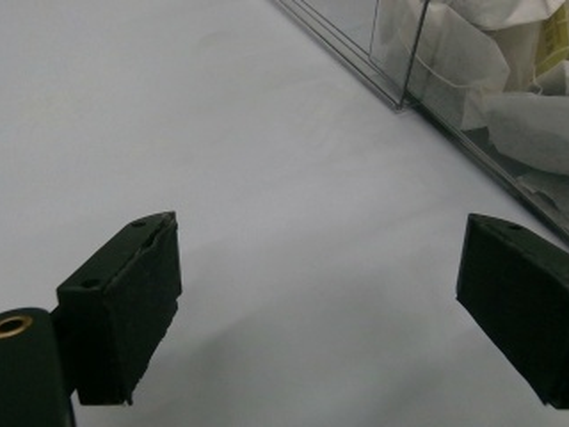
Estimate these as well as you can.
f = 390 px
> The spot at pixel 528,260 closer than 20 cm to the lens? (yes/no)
Yes.
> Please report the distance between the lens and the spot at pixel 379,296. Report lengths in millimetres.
125 mm, roughly.
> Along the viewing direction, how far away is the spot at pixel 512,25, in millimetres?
About 123 mm from the camera.
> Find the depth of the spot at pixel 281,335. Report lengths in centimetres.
I'd say 11.8 cm.
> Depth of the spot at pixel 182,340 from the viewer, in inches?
About 4.6 in from the camera.
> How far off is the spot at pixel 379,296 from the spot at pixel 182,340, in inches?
I'd say 2.5 in.
